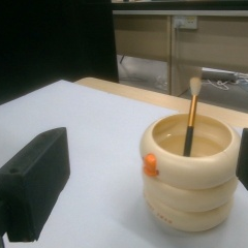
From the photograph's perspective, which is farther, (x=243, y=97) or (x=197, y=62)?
(x=243, y=97)

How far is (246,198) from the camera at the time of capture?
0.879ft

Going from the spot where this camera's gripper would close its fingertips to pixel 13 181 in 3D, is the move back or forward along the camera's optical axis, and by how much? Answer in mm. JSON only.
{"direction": "back", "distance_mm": 48}

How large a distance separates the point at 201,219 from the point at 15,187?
0.685 feet

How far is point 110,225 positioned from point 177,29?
1613 mm

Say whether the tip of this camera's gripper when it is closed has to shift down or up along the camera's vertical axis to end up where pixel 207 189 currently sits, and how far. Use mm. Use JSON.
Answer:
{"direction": "down", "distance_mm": 54}

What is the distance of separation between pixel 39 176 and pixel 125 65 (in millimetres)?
2824

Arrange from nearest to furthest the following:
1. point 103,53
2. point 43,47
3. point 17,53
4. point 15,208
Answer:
point 15,208
point 17,53
point 43,47
point 103,53

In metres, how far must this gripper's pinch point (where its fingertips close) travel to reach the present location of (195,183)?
0.109

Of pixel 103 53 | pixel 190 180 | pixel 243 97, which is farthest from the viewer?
pixel 243 97

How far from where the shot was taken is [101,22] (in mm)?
1374

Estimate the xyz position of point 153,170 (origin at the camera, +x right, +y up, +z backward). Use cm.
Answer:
(2.8, -4.3, -20.9)

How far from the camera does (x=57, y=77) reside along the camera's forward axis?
149.8cm

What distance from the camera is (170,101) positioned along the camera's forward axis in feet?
1.764

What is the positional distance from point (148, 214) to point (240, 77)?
7.407 feet

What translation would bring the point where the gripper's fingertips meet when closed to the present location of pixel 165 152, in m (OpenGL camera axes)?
(0.026, -0.020, -0.093)

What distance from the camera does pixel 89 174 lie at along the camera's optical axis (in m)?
0.331

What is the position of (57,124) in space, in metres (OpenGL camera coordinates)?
(-0.134, -0.001, -0.459)

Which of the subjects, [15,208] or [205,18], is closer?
[15,208]

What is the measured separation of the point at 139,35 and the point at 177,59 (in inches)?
14.48

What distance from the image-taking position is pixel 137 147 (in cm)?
37.5

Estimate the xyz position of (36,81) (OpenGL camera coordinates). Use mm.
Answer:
(-537, 264, -1401)

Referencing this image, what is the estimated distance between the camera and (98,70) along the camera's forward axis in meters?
1.569

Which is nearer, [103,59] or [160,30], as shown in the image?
[103,59]

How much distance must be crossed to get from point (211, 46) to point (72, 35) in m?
0.940

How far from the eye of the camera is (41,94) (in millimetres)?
589

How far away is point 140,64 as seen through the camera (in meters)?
2.731
